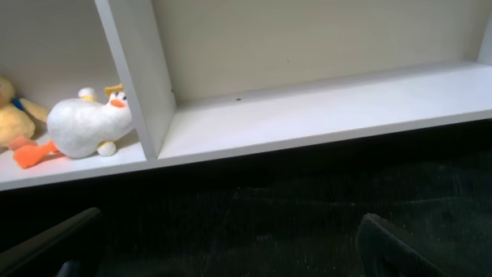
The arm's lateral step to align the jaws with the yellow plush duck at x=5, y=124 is thirty-four centimetres to the left.
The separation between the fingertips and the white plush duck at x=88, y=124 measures thirty centimetres.
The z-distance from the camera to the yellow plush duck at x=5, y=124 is thirty-nine centimetres.
